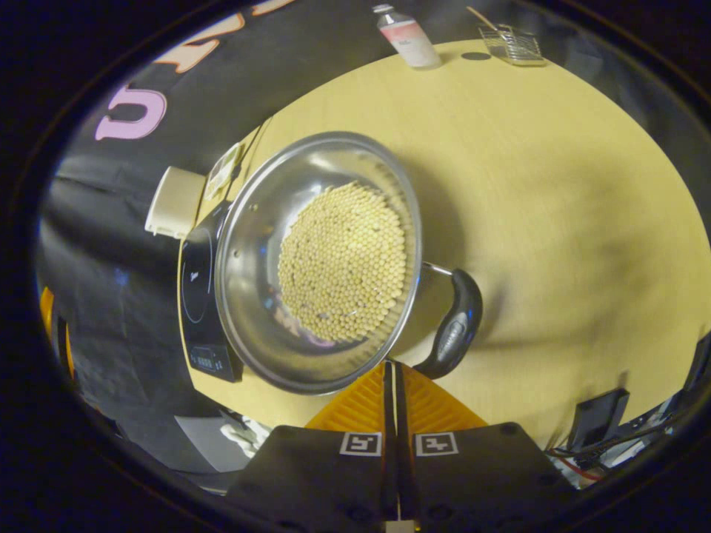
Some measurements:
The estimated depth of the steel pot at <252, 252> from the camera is 12 inches.
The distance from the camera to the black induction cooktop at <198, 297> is 16 inches.
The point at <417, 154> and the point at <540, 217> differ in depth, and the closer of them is the point at <540, 217>.
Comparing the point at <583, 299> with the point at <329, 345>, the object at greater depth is the point at <329, 345>.
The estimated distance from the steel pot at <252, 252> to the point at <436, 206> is 10 inches.
